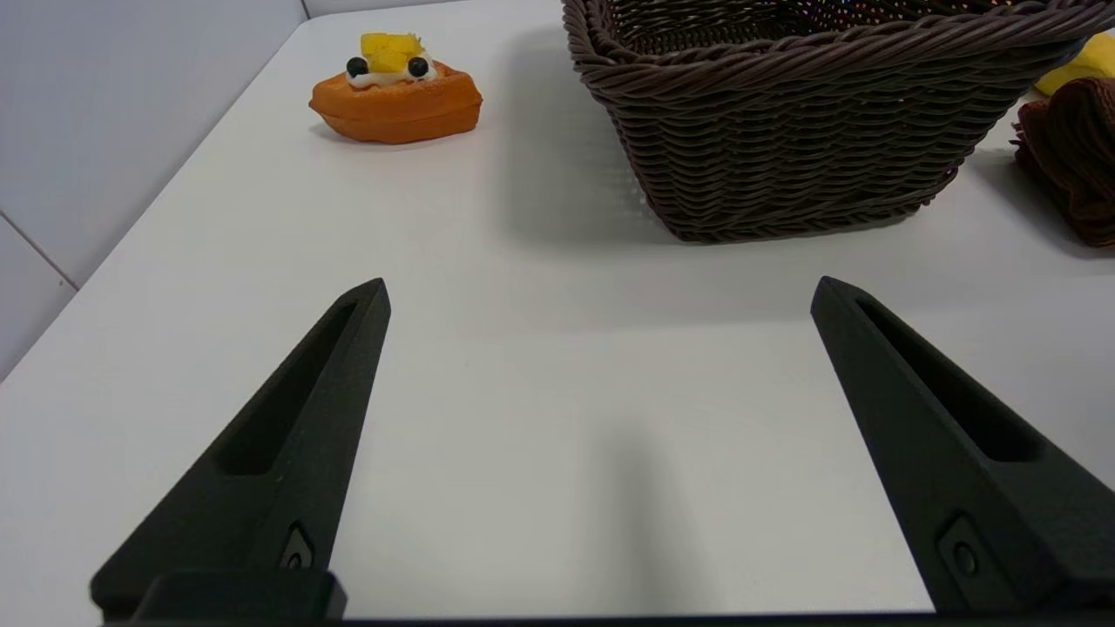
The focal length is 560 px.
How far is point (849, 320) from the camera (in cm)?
10.5
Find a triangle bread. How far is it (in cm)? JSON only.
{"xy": [395, 96], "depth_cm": 34.8}
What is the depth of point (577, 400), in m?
0.221
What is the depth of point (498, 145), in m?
0.367
